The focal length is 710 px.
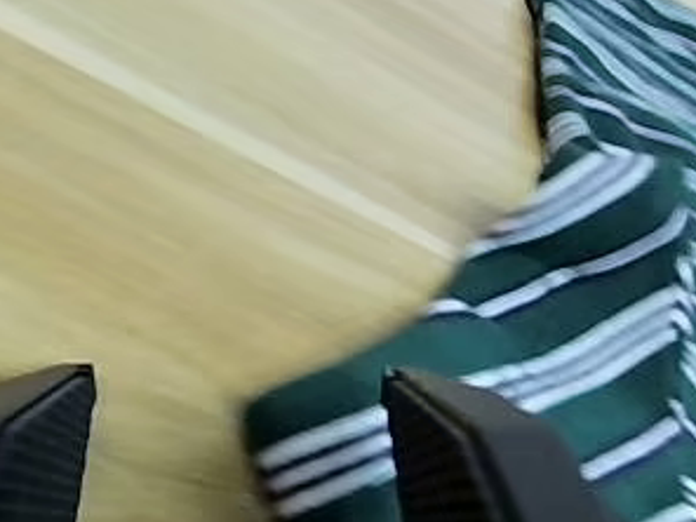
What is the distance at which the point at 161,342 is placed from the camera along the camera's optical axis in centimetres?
11.4

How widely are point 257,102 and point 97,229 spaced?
57 mm

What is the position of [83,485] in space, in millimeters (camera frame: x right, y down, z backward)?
(-37, 32, -94)

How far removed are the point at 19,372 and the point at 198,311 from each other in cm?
3.4

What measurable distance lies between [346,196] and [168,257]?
2.00 inches

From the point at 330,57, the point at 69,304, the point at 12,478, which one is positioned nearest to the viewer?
the point at 12,478

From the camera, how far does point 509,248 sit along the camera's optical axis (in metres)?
0.182

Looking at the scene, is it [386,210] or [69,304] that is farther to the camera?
[386,210]

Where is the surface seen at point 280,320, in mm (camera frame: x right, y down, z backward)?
(-12, 11, -131)

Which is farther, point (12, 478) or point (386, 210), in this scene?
point (386, 210)

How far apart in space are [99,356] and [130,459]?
0.056ft

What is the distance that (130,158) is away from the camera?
5.12 inches

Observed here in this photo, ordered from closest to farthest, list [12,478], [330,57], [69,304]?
[12,478]
[69,304]
[330,57]

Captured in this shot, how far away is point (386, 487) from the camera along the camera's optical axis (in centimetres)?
12.1

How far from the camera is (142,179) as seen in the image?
129mm

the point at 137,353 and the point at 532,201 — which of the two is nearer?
the point at 137,353

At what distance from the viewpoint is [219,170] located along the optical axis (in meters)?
0.142

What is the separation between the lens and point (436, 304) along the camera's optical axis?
0.515 ft

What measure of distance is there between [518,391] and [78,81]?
106 millimetres

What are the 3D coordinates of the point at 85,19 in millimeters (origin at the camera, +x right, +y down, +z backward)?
(-53, -49, -142)

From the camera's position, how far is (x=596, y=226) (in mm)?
197

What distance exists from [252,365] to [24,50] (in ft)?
0.239

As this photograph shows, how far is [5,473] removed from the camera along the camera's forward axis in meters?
0.063
